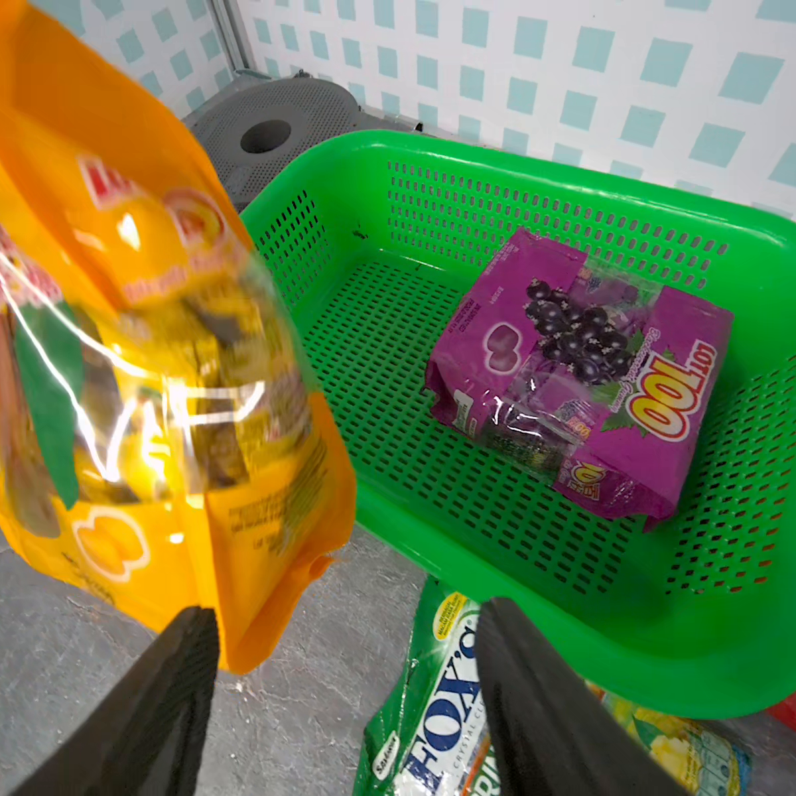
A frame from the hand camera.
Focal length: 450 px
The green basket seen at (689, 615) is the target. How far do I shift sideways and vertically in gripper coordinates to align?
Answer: 16.9 cm to the right and 10.5 cm down
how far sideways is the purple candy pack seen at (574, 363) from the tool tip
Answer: 14.0 cm to the right
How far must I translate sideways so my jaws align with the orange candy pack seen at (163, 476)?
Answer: 4.7 cm to the left
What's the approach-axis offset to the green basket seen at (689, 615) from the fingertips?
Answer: 9.0 cm
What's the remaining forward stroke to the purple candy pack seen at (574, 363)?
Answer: 19.3 cm
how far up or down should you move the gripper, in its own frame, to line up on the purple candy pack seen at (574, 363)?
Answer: 2.3 cm down
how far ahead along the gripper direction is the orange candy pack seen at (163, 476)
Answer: 2.9 cm
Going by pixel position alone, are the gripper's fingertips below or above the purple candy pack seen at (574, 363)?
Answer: below
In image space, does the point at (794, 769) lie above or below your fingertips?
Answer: below
